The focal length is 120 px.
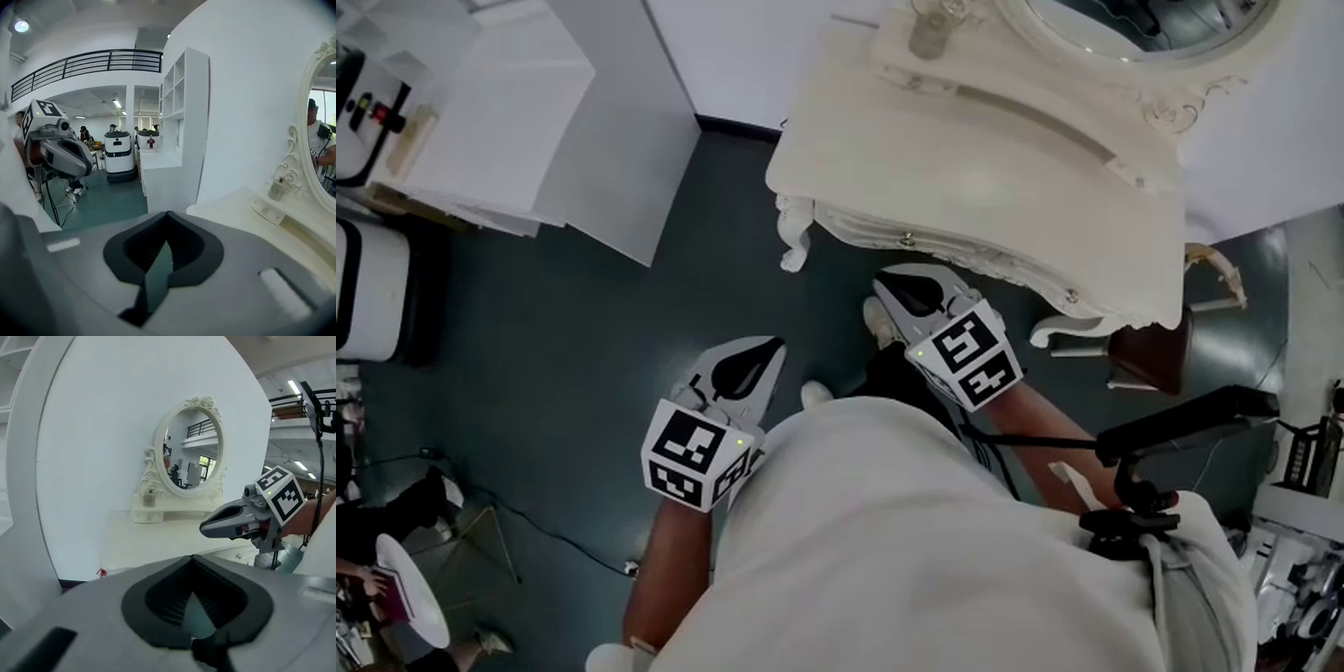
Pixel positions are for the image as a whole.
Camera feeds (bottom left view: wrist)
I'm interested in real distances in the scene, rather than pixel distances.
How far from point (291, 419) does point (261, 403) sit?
2913 millimetres

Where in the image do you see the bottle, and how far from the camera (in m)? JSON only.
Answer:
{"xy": [147, 499], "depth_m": 0.850}

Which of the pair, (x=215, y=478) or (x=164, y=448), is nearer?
(x=164, y=448)

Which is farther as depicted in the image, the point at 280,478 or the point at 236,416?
the point at 236,416

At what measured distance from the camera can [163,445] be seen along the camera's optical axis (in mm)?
787

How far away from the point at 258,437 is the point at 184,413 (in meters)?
1.000

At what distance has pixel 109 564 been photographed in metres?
0.470

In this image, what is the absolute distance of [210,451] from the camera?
0.988m

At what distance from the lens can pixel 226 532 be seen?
0.706 feet

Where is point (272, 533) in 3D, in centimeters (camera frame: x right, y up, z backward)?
(19.1, -5.9, -18.2)

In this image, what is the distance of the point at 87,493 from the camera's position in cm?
81.7

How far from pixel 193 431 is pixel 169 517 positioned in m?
0.723

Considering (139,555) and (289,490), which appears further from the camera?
(139,555)

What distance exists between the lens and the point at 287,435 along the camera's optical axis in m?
2.374

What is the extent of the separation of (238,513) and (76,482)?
3.161 ft

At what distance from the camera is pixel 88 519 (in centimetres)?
87.3

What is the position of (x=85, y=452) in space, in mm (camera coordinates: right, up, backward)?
(-556, 329, -730)

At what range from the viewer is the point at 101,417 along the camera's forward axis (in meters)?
0.677
